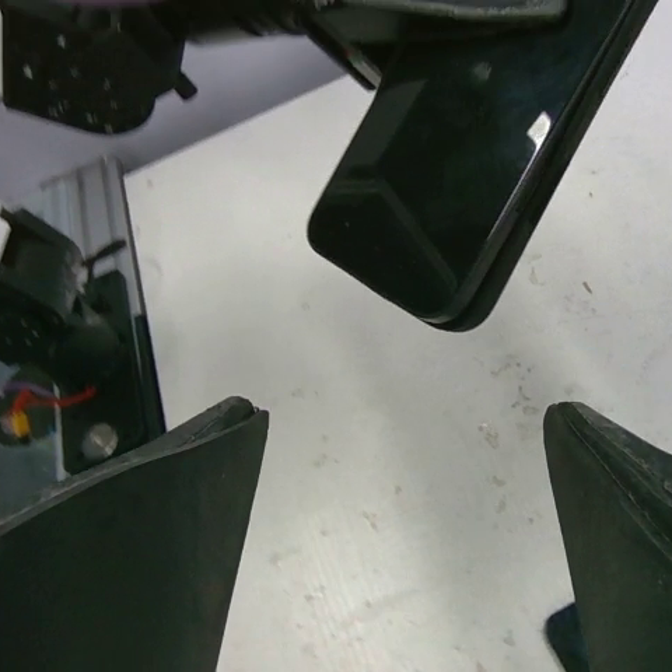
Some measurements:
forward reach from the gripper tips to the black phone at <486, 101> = 9.4 cm
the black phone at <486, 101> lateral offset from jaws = right: 2.6 cm
